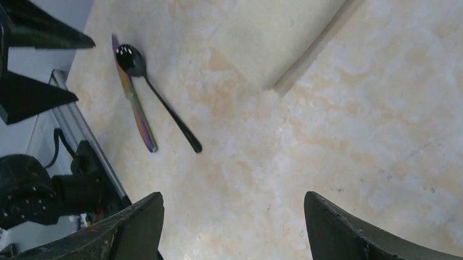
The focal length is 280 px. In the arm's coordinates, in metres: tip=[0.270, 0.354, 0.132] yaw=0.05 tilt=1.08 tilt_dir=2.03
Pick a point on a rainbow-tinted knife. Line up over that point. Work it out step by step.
Rainbow-tinted knife: at (145, 132)
Spot straight below the gripper: (318, 191)
Gap right in the picture ≈ -0.237 m
Gap up in the picture ≈ 0.074 m
Picture right, in the arm's axes = (cos(yaw), sin(yaw)) = (cos(0.05), sin(0.05)) = (0.999, 0.050)
Picture up, in the arm's axes = (-sin(yaw), cos(yaw)) = (-0.050, 0.999)
Move = gap right * picture right + gap up * picture up = -0.237 * (0.999, 0.050) + 0.074 * (-0.050, 0.999) = (-0.240, 0.062) m
Goal = tip + move = (0.270, 0.354) + (-0.240, 0.062) = (0.030, 0.416) m
Distance to move = sqrt((-0.240)^2 + 0.062^2) = 0.248 m
Lined up before the move (within 0.02 m)? 0.248 >= 0.02, so no
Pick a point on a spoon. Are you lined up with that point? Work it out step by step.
Spoon: at (130, 59)
Spot straight below the gripper: (318, 191)
Gap right in the picture ≈ -0.255 m
Gap up in the picture ≈ 0.175 m
Picture right, in the arm's axes = (cos(yaw), sin(yaw)) = (cos(0.05), sin(0.05)) = (0.999, 0.050)
Picture up, in the arm's axes = (-sin(yaw), cos(yaw)) = (-0.050, 0.999)
Move = gap right * picture right + gap up * picture up = -0.255 * (0.999, 0.050) + 0.175 * (-0.050, 0.999) = (-0.263, 0.162) m
Goal = tip + move = (0.270, 0.354) + (-0.263, 0.162) = (0.007, 0.516) m
Distance to move = sqrt((-0.263)^2 + 0.162^2) = 0.309 m
Lined up (within 0.02 m)? 0.309 >= 0.02, so no
